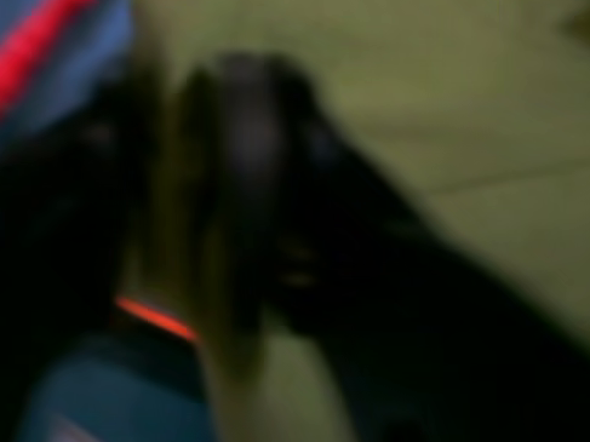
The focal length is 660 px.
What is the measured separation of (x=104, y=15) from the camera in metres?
0.251

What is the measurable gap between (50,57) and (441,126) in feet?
0.537

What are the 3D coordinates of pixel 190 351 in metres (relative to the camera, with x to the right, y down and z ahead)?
(-0.039, 0.048, 0.245)

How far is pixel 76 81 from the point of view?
257 mm

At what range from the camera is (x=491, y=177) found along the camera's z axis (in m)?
0.187

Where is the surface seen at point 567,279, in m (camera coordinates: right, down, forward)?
(0.070, 0.014, 0.186)

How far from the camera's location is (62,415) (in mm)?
264

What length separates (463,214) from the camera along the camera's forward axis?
0.186 metres

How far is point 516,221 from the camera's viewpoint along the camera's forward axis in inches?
7.35

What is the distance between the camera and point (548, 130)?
187mm

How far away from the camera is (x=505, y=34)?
192mm

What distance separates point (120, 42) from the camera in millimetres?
250

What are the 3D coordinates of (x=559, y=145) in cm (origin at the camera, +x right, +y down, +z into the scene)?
(6.9, -2.1, 18.6)
